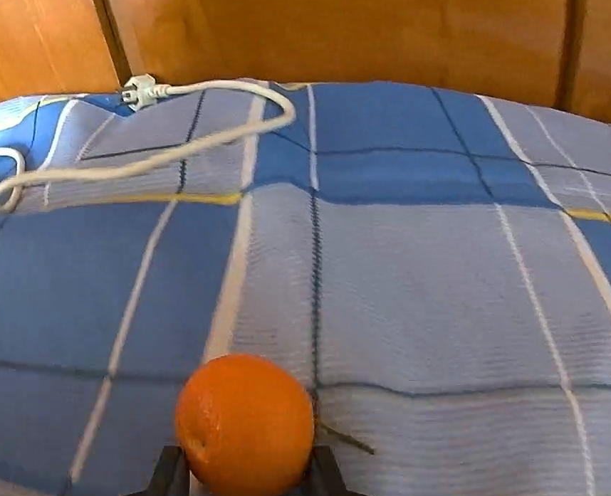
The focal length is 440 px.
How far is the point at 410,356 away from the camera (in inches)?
5.73

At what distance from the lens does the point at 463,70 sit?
33.8cm

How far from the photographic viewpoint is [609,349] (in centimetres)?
14.5

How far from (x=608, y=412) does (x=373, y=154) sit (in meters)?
0.181

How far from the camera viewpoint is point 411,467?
11.5 cm

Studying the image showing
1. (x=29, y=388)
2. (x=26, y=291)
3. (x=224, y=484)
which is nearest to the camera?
(x=224, y=484)

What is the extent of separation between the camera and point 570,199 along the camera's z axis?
0.720 feet

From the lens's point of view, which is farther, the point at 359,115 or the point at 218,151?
the point at 359,115

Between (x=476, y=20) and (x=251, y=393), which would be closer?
(x=251, y=393)

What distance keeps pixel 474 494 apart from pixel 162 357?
0.117 m

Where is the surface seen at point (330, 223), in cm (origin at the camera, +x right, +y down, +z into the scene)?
(1.1, -1.1, 20.0)

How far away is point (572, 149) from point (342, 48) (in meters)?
0.191

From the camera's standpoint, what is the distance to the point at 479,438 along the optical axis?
0.121 metres

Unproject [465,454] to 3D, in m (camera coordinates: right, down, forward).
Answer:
(0.051, 0.060, 0.117)

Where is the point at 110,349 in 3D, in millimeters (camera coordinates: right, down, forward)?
(-76, 38, 155)

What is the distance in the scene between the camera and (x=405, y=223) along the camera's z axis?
20.2 centimetres

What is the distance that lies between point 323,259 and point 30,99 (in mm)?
342

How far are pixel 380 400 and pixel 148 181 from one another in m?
0.174

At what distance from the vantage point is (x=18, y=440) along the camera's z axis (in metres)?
0.123

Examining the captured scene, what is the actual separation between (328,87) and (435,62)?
0.100 metres

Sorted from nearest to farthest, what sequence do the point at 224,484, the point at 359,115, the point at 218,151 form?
the point at 224,484 < the point at 218,151 < the point at 359,115

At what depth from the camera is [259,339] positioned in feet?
0.501

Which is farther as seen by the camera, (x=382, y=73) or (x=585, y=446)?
(x=382, y=73)
